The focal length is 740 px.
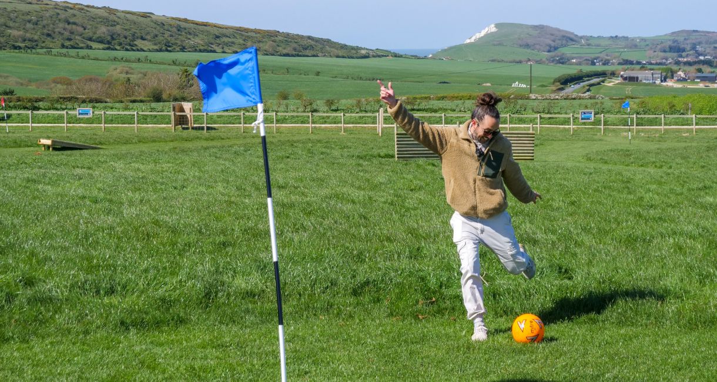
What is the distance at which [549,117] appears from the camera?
6016cm

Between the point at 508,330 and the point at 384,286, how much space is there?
5.84ft

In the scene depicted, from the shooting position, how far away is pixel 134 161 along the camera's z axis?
22484 millimetres

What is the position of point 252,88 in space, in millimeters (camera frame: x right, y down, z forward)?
(-771, -745, 5359)

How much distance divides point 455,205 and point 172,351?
2852 millimetres

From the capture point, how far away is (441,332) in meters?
7.10

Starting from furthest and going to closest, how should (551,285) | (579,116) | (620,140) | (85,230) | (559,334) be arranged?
(579,116) > (620,140) > (85,230) > (551,285) > (559,334)

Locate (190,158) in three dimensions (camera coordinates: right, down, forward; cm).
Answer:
(-534, -102, 2347)

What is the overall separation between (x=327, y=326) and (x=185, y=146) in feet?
84.3

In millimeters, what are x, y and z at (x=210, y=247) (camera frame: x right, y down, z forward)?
(-2021, 775, 10086)

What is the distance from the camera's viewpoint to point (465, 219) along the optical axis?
6.91 metres

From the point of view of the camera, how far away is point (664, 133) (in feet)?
161

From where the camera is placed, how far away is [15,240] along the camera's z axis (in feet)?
31.9

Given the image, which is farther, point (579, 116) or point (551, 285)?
point (579, 116)

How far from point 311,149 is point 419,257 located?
18.9 meters

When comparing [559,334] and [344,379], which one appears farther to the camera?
[559,334]

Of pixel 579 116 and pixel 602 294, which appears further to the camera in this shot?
pixel 579 116

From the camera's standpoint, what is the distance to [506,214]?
23.2 feet

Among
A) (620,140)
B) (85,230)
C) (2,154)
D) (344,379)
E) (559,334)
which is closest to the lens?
(344,379)

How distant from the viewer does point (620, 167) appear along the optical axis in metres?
23.8

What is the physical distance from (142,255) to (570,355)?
220 inches

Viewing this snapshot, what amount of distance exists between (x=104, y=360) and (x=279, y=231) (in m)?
5.28

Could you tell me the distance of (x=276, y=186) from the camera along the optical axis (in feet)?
55.4
